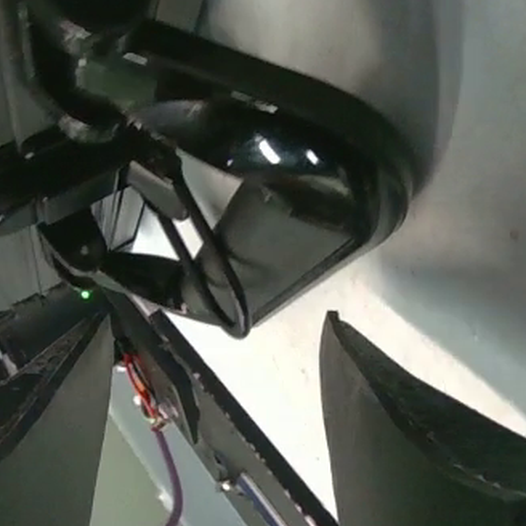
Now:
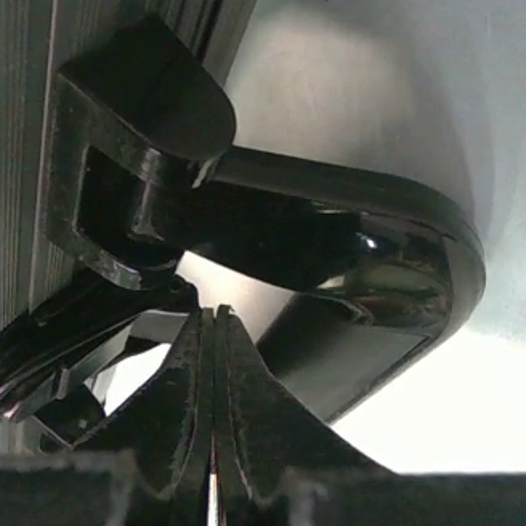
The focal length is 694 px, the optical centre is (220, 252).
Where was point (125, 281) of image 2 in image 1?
[75, 130]
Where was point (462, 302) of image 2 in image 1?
[383, 215]
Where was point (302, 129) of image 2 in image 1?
[292, 14]
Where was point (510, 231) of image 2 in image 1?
[447, 158]
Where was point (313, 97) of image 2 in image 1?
out of view
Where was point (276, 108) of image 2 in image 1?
out of view
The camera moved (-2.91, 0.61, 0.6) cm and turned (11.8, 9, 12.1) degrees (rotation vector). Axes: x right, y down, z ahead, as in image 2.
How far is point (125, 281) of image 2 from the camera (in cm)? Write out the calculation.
Same point in image 1: (75, 130)
Lens distortion: small
Without the rotation = (75, 130) rotated by (-11.8, -9, -12.1) degrees = (-49, 317)
Disparity in x = -49 - 125 = -174 px
Pixels from centre = -49 - 220 = -269 px
Depth = (focal length * move right - pixels from centre * move ahead) / disparity = (694 * (-2.91) - (-269) * 0.6) / (-174) = (-2019.54 - (-161.4)) / (-174) = -1858.14 / (-174) = 10.7 cm
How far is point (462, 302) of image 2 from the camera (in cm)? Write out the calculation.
Same point in image 1: (383, 215)
Lens distortion: small
Without the rotation = (383, 215) rotated by (-11.8, -9, -12.1) degrees = (276, 336)
Disparity in x = 276 - 462 = -186 px
Pixels from centre = 276 - 220 = 56 px
Depth = (focal length * move right - pixels from centre * move ahead) / disparity = (694 * (-2.91) - 56 * 0.6) / (-186) = (-2019.54 - 33.6) / (-186) = -2053.14 / (-186) = 11.0 cm
